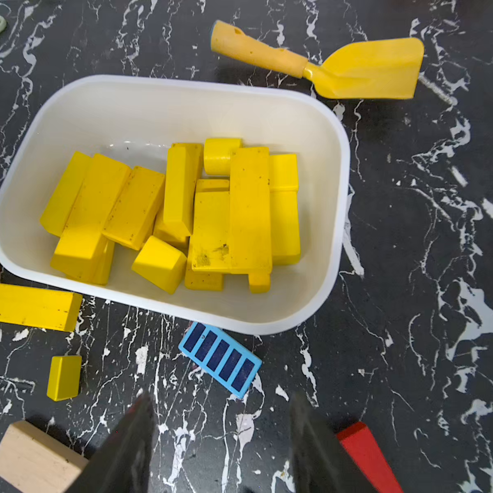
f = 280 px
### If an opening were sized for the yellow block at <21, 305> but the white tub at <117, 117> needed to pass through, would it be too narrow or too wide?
Too narrow

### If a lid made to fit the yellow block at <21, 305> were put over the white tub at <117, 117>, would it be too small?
Yes

